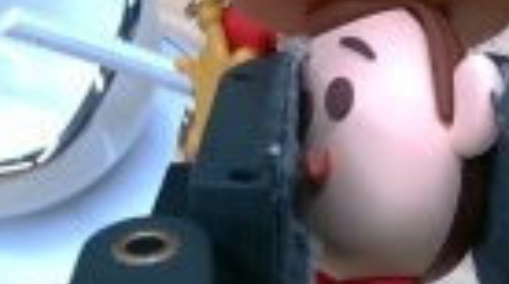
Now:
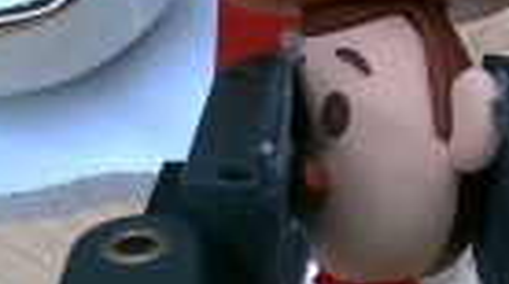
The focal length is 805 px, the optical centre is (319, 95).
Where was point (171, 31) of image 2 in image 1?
[131, 164]
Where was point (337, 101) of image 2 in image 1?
moved
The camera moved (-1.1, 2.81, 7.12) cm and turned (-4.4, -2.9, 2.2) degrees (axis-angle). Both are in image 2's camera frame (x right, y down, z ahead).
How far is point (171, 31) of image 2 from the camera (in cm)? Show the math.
Match in image 1: (131, 164)
Lens distortion: small
With the camera's turn undone = (131, 164) rotated by (4.4, 2.9, -2.2) degrees = (176, 108)
Disparity in y = 108 - 31 = 77 px
Pixels from centre = 108 - 95 = 13 px
Depth = (focal length * move down - pixels from centre * move ahead) / disparity = (805 * 2.81 - 13 * 7.12) / 77 = (2262.05 - 92.56) / 77 = 2169.49 / 77 = 28.2 cm
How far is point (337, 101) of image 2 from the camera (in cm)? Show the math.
Match in image 1: it moved, so can't triangulate
Estimated depth ≈ 9.6 cm
